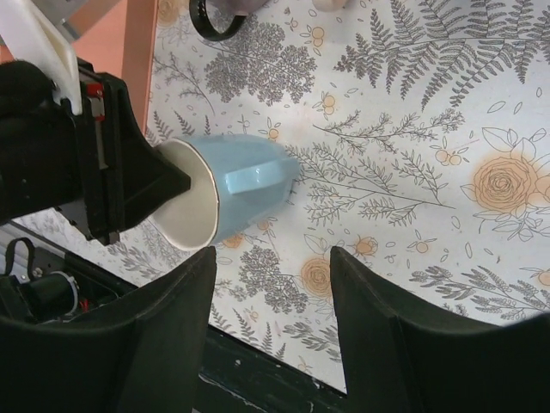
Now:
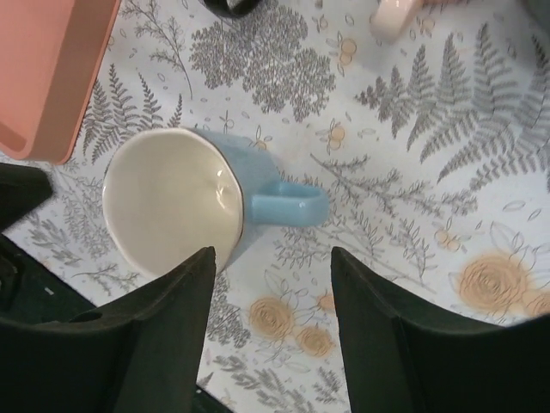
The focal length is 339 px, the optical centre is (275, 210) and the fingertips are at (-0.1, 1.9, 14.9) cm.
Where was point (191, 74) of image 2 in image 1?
[210, 97]
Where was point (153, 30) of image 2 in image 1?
[177, 76]
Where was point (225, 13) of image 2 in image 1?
[217, 37]
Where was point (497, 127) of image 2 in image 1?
[456, 48]
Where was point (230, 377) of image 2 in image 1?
[301, 342]
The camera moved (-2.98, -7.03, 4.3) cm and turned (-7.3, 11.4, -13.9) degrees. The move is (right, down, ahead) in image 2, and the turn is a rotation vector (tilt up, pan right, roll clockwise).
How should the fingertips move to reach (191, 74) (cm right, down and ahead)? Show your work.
Same point in image 1: (210, 97)
Lens distortion: small
Corrected for the turn = (210, 97) rotated by (7.3, -11.4, 13.9) degrees = (170, 16)
Disparity in y = 16 - 74 = -58 px
Pixels from centre = 16 - 210 = -194 px
Depth = (focal length × move down - pixels from centre × move ahead) / disparity = (339 × (-7.03) - (-194) × 4.3) / (-58) = (-2383.17 - (-834.2)) / (-58) = -1548.97 / (-58) = 26.7 cm
Right of the camera = (x - centre x) × depth / focal length = (191 - 275) × 26.7 / 339 = -6.6 cm
Down from the camera = (y - centre y) × depth / focal length = (74 - 210) × 26.7 / 339 = -10.7 cm
Offset = (right, down, depth) - fingertips = (-6.6, -10.7, 26.7) - (-0.1, 1.9, 14.9) = (-6.5, -12.6, 11.8) cm
Is that point where the fingertips would close? no
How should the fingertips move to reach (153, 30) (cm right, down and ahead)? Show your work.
Same point in image 1: (177, 76)
Lens distortion: small
Corrected for the turn = (177, 76) rotated by (7.3, -11.4, 13.9) degrees = (137, -21)
Disparity in y = -21 - 30 = -51 px
Pixels from centre = -21 - 210 = -231 px
Depth = (focal length × move down - pixels from centre × move ahead) / disparity = (339 × (-7.03) - (-231) × 4.3) / (-51) = (-2383.17 - (-993.3)) / (-51) = -1389.87 / (-51) = 27.3 cm
Right of the camera ≈ -10.0 cm
Down from the camera ≈ -14.7 cm
Offset = (right, down, depth) - fingertips = (-10.0, -14.7, 27.3) - (-0.1, 1.9, 14.9) = (-9.9, -16.6, 12.4) cm
Is that point where the fingertips would close? no
